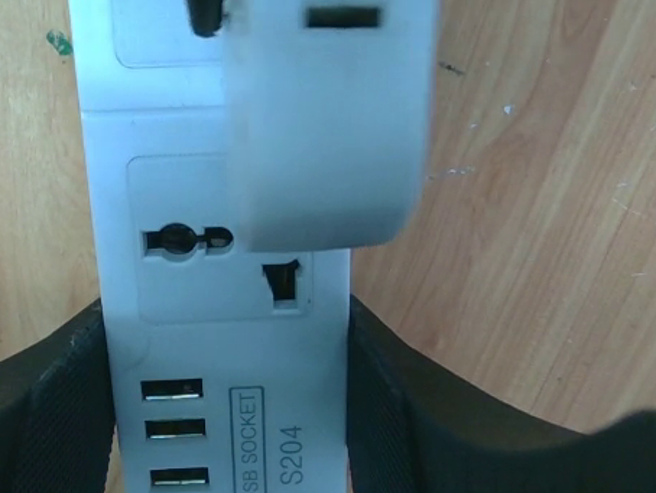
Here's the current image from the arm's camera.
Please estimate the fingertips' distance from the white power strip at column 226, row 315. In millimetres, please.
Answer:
34 millimetres.
